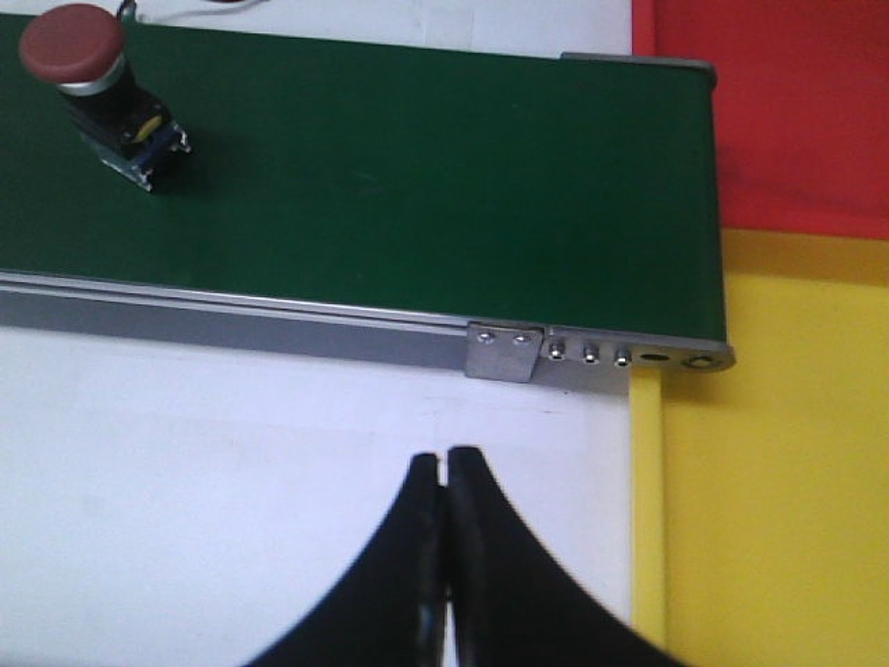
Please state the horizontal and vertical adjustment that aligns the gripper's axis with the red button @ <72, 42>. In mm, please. Move 138 mm to the left and 78 mm up.
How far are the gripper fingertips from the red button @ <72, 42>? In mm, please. Close to 239 mm.
